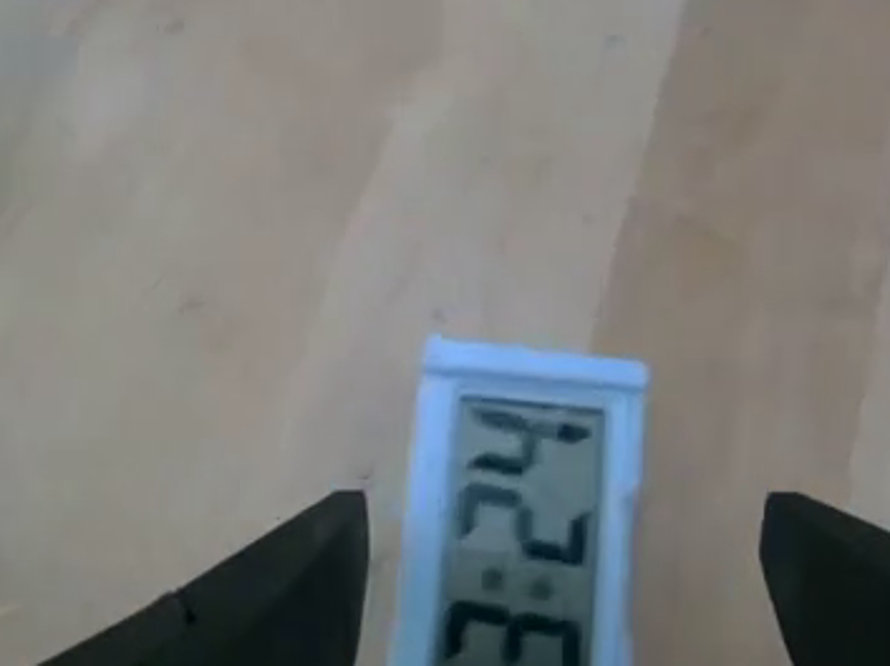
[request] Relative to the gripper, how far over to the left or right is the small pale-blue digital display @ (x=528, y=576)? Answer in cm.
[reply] Left 0.5 centimetres.
